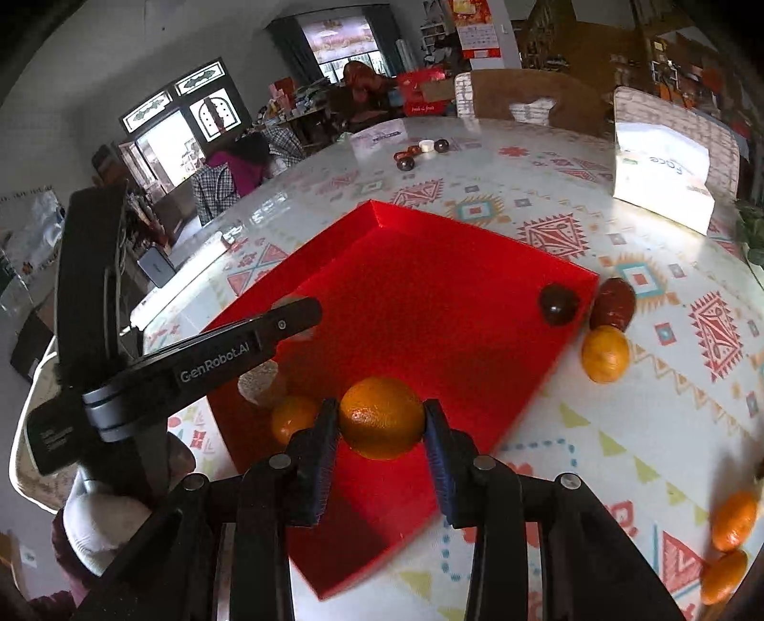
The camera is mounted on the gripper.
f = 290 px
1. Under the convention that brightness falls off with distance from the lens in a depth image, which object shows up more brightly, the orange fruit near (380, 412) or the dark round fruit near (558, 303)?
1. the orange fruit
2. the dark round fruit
1
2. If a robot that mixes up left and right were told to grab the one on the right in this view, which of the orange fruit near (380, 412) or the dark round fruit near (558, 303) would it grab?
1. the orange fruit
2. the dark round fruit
1
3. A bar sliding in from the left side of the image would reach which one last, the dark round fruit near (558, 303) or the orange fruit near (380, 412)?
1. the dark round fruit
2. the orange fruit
1
